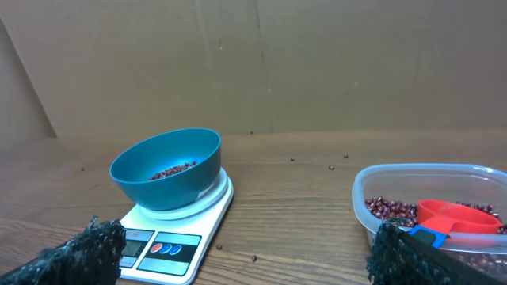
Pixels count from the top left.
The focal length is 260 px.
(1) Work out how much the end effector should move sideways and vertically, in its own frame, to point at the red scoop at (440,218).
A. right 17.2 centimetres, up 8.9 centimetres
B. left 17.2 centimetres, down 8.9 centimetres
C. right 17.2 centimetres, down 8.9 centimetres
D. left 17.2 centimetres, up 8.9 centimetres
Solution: C. right 17.2 centimetres, down 8.9 centimetres
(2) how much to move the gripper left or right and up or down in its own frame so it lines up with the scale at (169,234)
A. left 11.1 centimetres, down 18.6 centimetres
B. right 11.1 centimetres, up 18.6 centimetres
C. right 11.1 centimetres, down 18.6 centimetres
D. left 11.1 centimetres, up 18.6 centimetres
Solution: A. left 11.1 centimetres, down 18.6 centimetres
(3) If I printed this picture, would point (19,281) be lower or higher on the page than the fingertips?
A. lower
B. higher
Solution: A. lower
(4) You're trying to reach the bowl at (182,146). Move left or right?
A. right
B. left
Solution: B. left
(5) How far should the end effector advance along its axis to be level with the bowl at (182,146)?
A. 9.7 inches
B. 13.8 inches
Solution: B. 13.8 inches
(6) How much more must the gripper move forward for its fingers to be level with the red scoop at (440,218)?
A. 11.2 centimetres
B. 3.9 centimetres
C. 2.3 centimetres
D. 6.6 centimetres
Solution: A. 11.2 centimetres
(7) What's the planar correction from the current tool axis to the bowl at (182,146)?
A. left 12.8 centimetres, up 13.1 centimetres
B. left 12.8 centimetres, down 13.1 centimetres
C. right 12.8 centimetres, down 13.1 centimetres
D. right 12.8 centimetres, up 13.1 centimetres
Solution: B. left 12.8 centimetres, down 13.1 centimetres
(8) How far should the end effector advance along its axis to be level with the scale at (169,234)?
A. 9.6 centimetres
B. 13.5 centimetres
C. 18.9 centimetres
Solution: C. 18.9 centimetres
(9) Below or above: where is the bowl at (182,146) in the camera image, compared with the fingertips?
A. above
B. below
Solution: A. above
